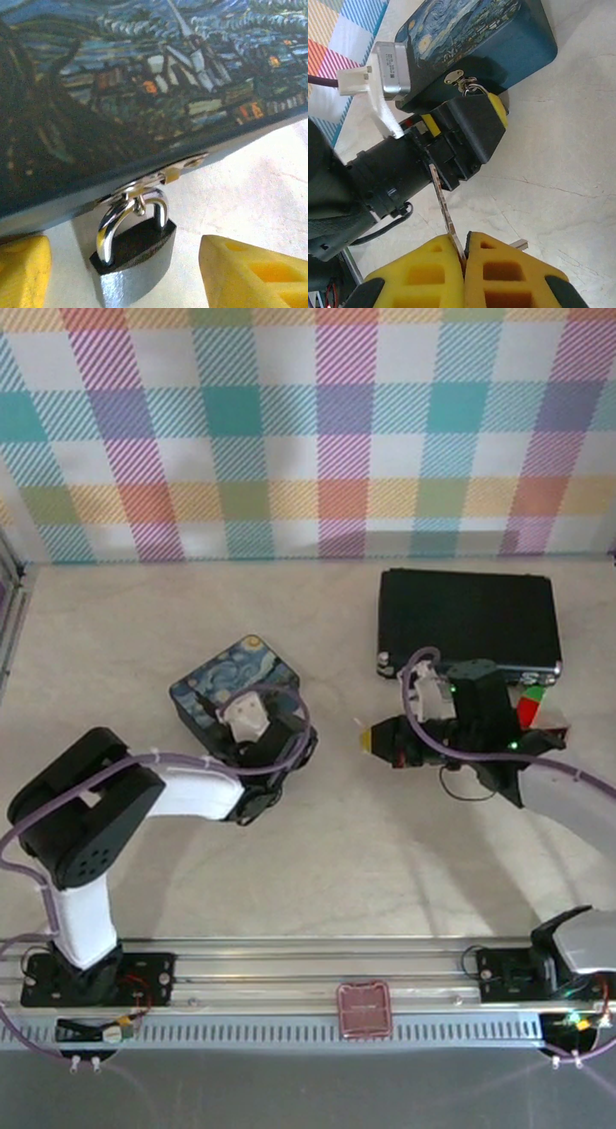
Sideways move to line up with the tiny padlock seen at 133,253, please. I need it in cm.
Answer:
0.3 centimetres to the right
